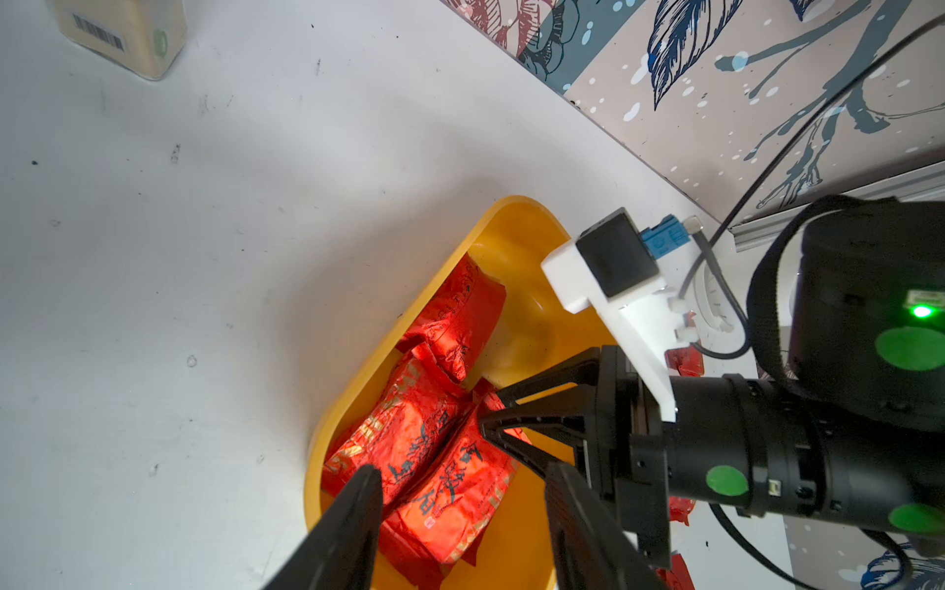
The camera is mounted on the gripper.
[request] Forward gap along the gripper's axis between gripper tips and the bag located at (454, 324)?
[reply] about 13.4cm
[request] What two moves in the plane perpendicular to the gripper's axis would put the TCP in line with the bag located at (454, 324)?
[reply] 0.9cm to the left and 3.8cm down
